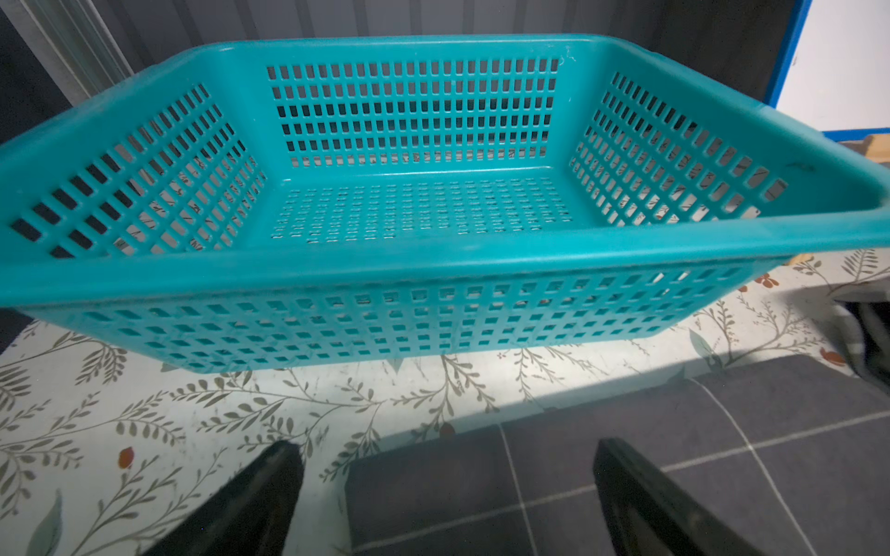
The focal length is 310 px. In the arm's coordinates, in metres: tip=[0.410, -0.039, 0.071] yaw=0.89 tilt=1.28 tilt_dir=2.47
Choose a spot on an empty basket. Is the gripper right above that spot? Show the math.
Empty basket: at (434, 269)
Going straight down, the gripper lands at: (446, 493)
Gap right in the image ≈ -0.001 m
Gap up in the image ≈ 0.029 m
Image right, in the arm's axes = (cos(yaw), sin(yaw)) = (cos(0.89), sin(0.89)) = (0.629, 0.777)
Image up, in the arm's axes = (-sin(yaw), cos(yaw)) = (-0.777, 0.629)
Move = gap right × image right + gap up × image up = -0.001 × (0.629, 0.777) + 0.029 × (-0.777, 0.629) = (-0.023, 0.017) m
New position = tip + move = (0.410, -0.039) + (-0.023, 0.017) = (0.387, -0.022) m
Distance to move = √((-0.023)² + 0.017²) = 0.029 m
Lined up (within 0.02 m)? 0.029 ≥ 0.02, so no
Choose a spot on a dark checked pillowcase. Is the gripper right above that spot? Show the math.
Dark checked pillowcase: at (722, 433)
Going straight down, the gripper lands at: (446, 493)
Gap right in the image ≈ 0.120 m
Gap up in the image ≈ 0.020 m
Image right, in the arm's axes = (cos(yaw), sin(yaw)) = (cos(0.89), sin(0.89)) = (0.629, 0.777)
Image up, in the arm's axes = (-sin(yaw), cos(yaw)) = (-0.777, 0.629)
Move = gap right × image right + gap up × image up = 0.120 × (0.629, 0.777) + 0.020 × (-0.777, 0.629) = (0.060, 0.106) m
New position = tip + move = (0.410, -0.039) + (0.060, 0.106) = (0.470, 0.067) m
Distance to move = √(0.060² + 0.106²) = 0.122 m
Lined up (within 0.02 m)? 0.122 ≥ 0.02, so no
